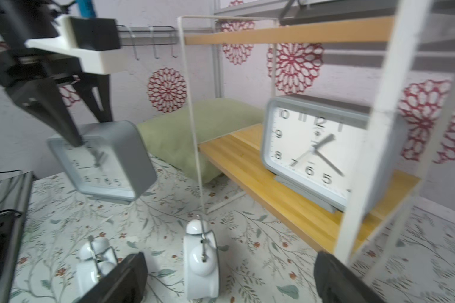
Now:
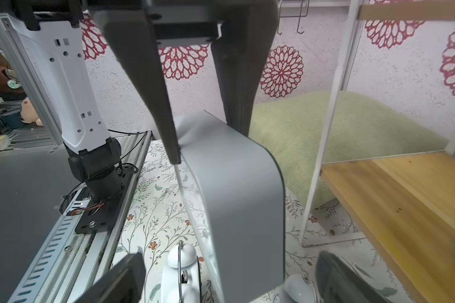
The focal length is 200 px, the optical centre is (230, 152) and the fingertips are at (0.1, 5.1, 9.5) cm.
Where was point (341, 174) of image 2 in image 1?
[211, 146]
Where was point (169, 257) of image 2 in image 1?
[80, 253]
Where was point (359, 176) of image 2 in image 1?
[222, 144]
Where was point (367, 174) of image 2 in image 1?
[226, 142]
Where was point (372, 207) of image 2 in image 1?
[228, 157]
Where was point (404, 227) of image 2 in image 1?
[244, 162]
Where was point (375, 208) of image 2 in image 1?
[229, 158]
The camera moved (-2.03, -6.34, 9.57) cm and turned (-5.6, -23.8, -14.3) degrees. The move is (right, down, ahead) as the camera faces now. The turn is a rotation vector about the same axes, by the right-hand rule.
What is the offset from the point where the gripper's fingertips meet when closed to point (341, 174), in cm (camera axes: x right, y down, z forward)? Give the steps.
Match in image 1: (211, 146)
Lens distortion: small
Without the rotation = (211, 146) rotated by (5.6, 23.8, 14.3) degrees = (301, 132)
Parallax in y = 132 - 174 = -42 px
Pixels from centre = 132 - 152 = -20 px
Depth = (focal length * move down - pixels from centre * move ahead) / parallax = (200 * (-6.34) - (-20) * 9.57) / (-42) = (-1268 - (-191.4)) / (-42) = -1076.6 / (-42) = 25.6 cm
Right of the camera: about 14.3 cm
Down from the camera: about 2.6 cm
Offset = (right, down, depth) - fingertips = (14.3, 2.6, 25.6) - (0.1, 5.1, 9.5) = (14.2, -2.5, 16.1) cm
Between the fingers? no
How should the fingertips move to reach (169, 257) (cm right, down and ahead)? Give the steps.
Match in image 1: (80, 253)
Lens distortion: small
Without the rotation = (80, 253) rotated by (5.6, 23.8, 14.3) degrees = (173, 191)
Parallax in y = 191 - 257 = -66 px
Pixels from centre = 191 - 152 = 39 px
Depth = (focal length * move down - pixels from centre * move ahead) / parallax = (200 * (-6.34) - 39 * 9.57) / (-66) = (-1268 - 373.23) / (-66) = -1641.23 / (-66) = 24.9 cm
Right of the camera: about -7.6 cm
Down from the camera: about 12.2 cm
Offset = (right, down, depth) - fingertips = (-7.6, 12.2, 24.9) - (0.1, 5.1, 9.5) = (-7.7, 7.1, 15.4) cm
Between the fingers? no
